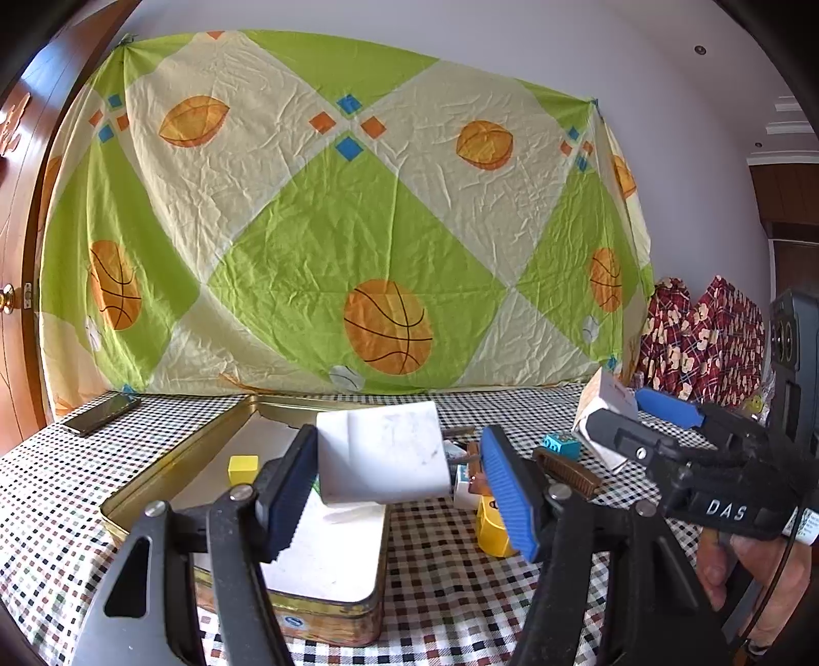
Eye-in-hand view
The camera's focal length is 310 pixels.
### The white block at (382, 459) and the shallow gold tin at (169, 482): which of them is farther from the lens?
The shallow gold tin

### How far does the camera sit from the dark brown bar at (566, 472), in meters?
0.284 m

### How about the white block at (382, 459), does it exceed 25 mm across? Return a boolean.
True

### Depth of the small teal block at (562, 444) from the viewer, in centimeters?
32.0 cm

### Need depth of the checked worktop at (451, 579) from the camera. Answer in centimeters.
17.0 cm

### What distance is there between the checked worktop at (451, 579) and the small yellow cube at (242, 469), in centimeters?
19.8 cm

